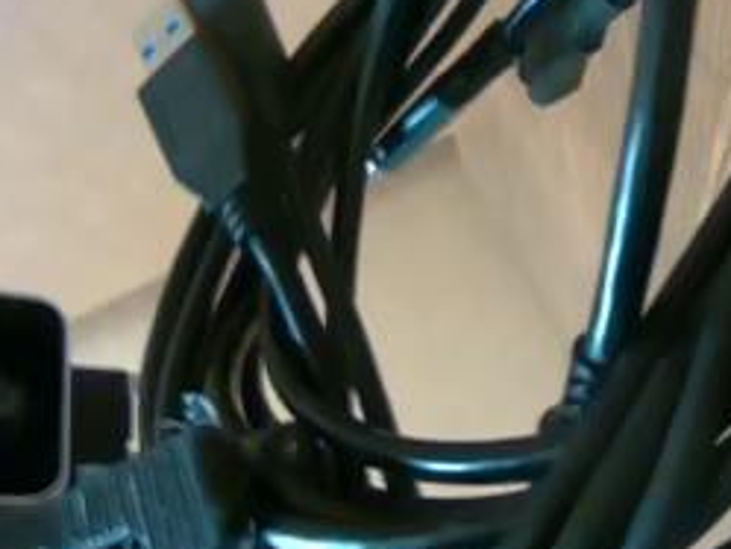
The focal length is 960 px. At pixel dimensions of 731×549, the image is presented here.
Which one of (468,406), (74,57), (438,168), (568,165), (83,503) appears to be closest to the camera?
(83,503)

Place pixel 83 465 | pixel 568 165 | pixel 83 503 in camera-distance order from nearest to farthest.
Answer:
pixel 83 503, pixel 83 465, pixel 568 165

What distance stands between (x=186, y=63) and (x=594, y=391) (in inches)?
3.15

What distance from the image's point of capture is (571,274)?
74.9 centimetres

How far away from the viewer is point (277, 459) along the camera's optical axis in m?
0.115

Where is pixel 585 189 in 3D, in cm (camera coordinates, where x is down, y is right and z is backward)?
(-5.1, 13.2, -55.7)

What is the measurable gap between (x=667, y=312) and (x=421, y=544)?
1.46 inches

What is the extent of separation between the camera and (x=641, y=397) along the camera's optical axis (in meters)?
0.093

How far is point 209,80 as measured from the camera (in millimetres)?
142

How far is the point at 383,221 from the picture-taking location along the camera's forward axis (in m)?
1.050

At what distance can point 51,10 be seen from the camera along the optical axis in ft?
2.191

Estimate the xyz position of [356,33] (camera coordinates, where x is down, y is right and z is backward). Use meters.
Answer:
(-0.037, -0.001, -0.151)

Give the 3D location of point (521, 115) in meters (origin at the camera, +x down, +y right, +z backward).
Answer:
(-0.104, 0.104, -0.625)

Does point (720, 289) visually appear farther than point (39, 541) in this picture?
No

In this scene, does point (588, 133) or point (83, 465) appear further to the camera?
point (588, 133)

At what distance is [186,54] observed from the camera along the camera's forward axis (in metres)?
0.145

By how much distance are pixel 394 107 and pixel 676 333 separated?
7.2 cm

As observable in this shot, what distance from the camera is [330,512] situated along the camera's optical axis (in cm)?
11.0

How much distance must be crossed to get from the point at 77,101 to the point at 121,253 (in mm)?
218

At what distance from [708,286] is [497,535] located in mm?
34

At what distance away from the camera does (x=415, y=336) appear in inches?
39.79

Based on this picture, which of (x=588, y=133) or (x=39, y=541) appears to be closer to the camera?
(x=39, y=541)
